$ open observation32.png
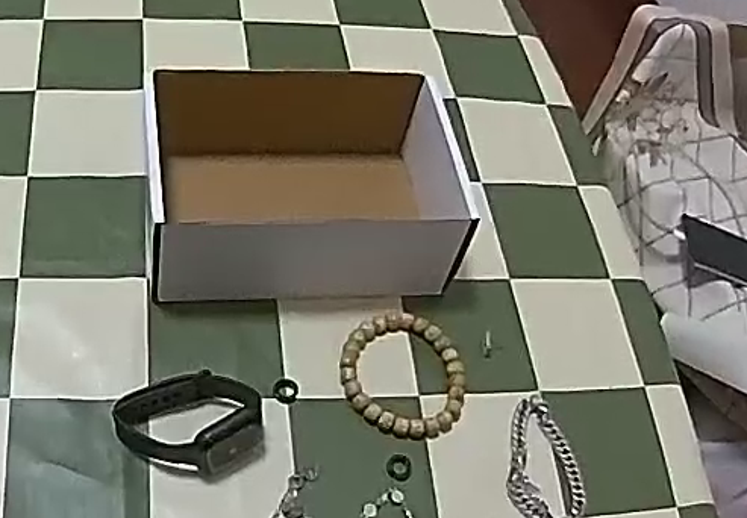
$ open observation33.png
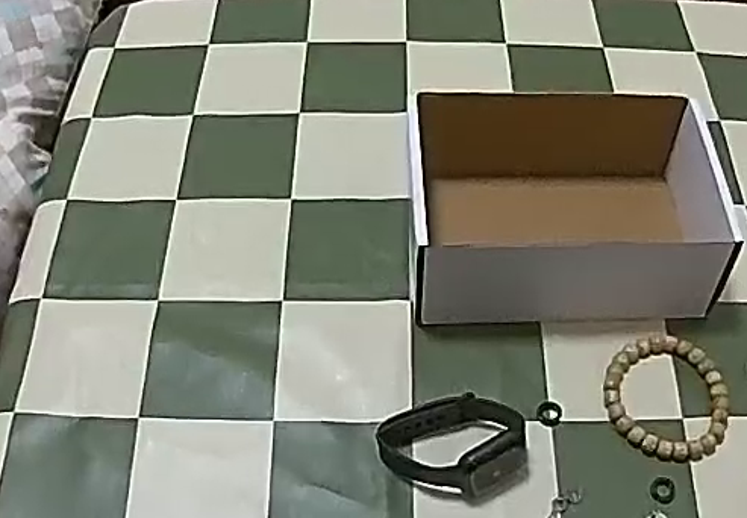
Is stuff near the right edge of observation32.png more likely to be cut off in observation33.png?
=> yes
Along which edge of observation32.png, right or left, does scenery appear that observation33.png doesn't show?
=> right
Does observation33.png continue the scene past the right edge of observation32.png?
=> no
